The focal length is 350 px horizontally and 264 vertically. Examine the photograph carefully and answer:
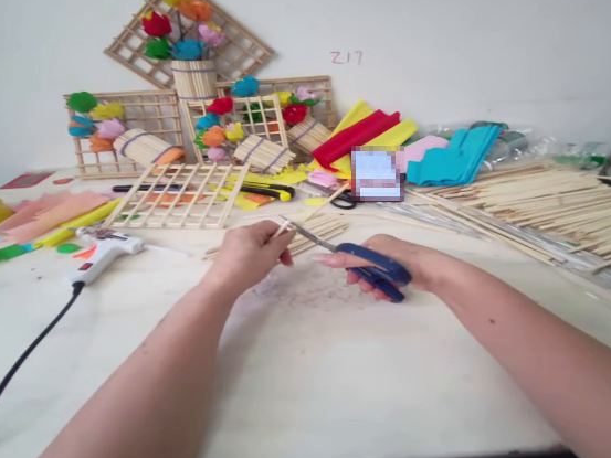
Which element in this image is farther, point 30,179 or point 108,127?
point 30,179

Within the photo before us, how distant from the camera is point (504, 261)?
43.2 cm

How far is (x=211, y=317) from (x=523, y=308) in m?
0.234

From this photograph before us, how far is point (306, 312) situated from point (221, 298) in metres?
0.107

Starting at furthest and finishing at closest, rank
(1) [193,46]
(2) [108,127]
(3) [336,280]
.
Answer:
(2) [108,127] > (1) [193,46] > (3) [336,280]

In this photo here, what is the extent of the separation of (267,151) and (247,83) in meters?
0.169

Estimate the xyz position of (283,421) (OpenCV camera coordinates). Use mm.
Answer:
(-16, 184, 270)

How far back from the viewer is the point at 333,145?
0.614 metres

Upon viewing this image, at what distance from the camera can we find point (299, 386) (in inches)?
11.56

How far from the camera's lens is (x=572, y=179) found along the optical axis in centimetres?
54.9

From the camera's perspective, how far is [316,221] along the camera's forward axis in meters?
0.517

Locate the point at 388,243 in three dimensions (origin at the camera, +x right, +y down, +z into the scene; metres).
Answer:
(0.077, 0.017, 0.323)

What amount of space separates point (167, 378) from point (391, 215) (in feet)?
1.290

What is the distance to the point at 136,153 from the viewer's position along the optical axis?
642mm

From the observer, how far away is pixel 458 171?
1.882ft

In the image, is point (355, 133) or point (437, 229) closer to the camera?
point (437, 229)

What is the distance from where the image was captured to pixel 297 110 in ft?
2.090

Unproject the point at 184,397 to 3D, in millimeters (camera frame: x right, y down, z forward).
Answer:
(-78, 144, 240)

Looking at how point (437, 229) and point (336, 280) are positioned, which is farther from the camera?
point (437, 229)

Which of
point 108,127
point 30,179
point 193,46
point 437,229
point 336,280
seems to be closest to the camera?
point 336,280

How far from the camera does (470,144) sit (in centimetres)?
64.5

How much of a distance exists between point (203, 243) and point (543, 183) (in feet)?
1.750

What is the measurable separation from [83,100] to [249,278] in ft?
1.948
